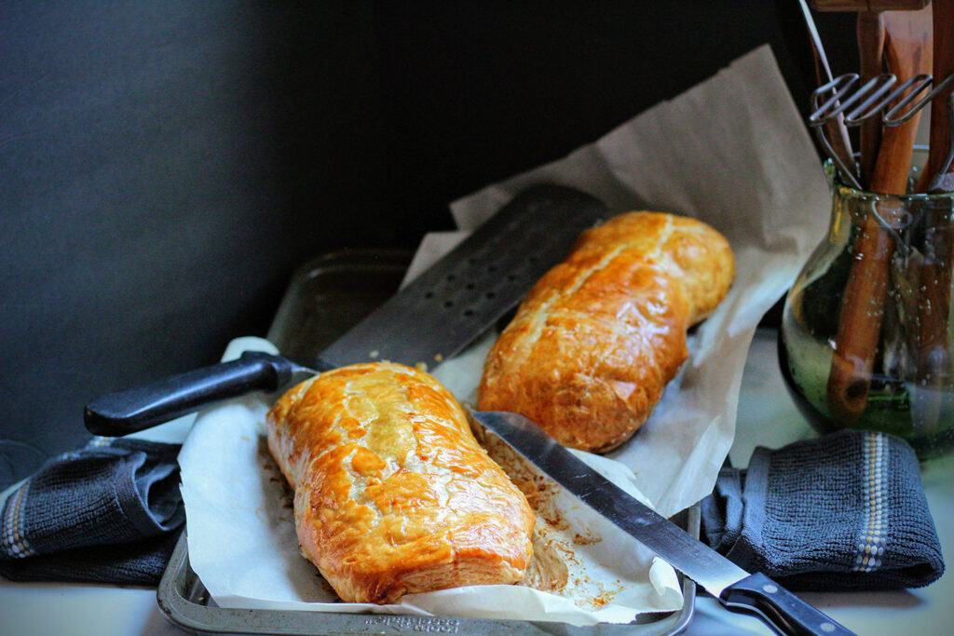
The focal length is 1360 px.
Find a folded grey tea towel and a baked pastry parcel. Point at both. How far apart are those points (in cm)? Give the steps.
Folded grey tea towel: pixel (828, 514), depth ≈ 72.3 cm
Baked pastry parcel: pixel (396, 486), depth ≈ 67.5 cm
Difference across the image ≈ 22.8 cm
Depth difference = 72.3 - 67.5 = 4.8 cm
Total distance = √(difference across the image² + depth difference²) = √(22.8² + 4.8²) = 23.3 cm
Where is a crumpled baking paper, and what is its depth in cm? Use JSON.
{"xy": [696, 413], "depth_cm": 80.6}
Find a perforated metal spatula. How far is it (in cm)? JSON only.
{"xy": [397, 321], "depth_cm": 89.2}
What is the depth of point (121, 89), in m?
0.793
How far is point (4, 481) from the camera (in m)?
0.766
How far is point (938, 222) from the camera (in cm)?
72.8
